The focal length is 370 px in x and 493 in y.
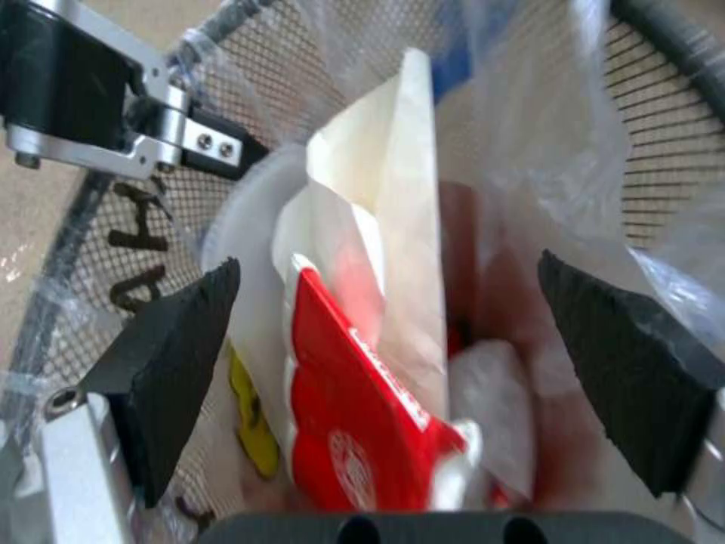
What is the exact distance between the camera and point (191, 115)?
161mm

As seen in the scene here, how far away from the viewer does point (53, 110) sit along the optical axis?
113mm

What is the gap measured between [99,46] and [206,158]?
0.055 m

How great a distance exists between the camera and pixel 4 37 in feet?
0.350

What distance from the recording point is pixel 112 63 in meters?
0.127

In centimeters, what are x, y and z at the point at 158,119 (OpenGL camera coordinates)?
(-8.4, 4.6, -14.9)

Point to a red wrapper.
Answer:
[355, 422]

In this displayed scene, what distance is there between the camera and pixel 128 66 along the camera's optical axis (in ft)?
0.436

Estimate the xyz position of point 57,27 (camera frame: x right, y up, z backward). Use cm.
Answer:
(-9.2, 5.4, -10.9)

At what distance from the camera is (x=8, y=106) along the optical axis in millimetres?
108

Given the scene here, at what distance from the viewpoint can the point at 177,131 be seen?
0.155 meters

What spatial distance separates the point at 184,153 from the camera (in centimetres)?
16.2
